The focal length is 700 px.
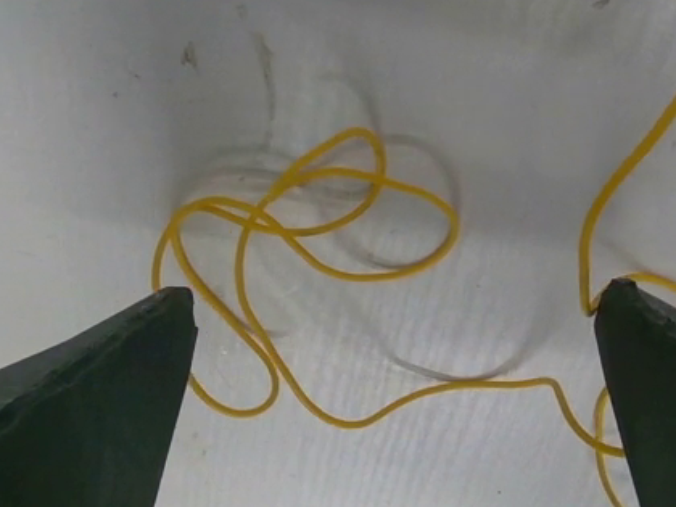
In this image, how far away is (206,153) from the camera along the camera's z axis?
0.16 m

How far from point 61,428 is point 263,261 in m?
0.08

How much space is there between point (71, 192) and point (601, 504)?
0.563ft

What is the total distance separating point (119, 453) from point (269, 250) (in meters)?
0.07

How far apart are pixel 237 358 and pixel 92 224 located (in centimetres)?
5.1

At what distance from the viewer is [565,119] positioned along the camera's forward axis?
14.5cm

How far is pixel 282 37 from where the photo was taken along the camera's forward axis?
143 millimetres

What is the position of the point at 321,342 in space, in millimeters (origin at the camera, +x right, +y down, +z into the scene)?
(-5, 22, 184)

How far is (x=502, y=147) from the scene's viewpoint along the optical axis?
15.0 cm

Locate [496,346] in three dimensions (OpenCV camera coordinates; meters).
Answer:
(0.040, 0.024, 0.179)

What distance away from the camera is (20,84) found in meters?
0.15

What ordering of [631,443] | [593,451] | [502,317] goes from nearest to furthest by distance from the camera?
[631,443]
[502,317]
[593,451]

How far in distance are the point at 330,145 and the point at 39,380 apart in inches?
3.17

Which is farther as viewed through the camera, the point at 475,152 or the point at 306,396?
the point at 306,396

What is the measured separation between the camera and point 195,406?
20.1cm

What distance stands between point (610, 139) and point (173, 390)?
105 millimetres

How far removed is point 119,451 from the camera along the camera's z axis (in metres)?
0.12

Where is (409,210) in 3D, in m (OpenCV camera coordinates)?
(0.016, -0.011, 0.161)

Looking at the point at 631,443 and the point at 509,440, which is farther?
the point at 509,440

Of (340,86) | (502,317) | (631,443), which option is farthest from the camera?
(502,317)

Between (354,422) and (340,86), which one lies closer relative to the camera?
(340,86)

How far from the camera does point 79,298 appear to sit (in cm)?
18.5

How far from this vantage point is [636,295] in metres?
0.13
